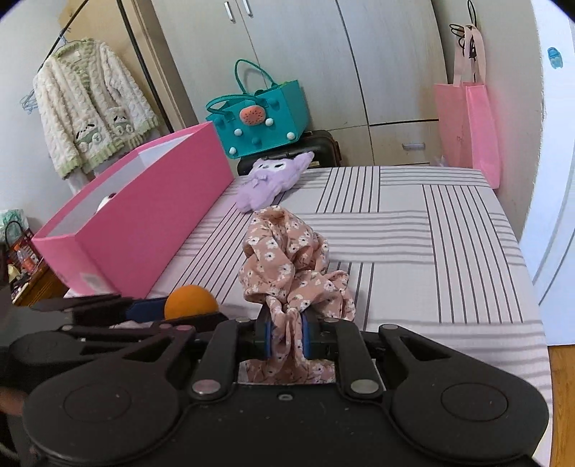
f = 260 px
The distance between the camera and the surface at column 196, row 260 comes out to 29.6cm.
The distance between the camera and the surface at column 79, row 306 comes out to 15.4cm.
The distance between the camera and the surface at column 510, row 273 comes out to 16.6cm.
The distance between the camera and the surface at column 392, row 197 comes out to 28.9cm.
The distance between the camera and the surface at column 275, row 216 comes out to 14.8cm.
